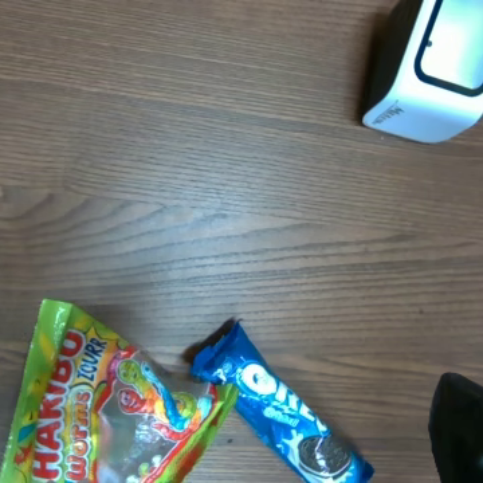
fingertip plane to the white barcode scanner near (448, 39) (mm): 310
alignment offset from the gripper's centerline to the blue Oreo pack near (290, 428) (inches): right 3.0 and down 8.5
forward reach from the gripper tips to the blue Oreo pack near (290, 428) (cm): 17.8
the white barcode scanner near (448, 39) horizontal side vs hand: right
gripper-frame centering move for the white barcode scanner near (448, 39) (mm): right 202 and up 67
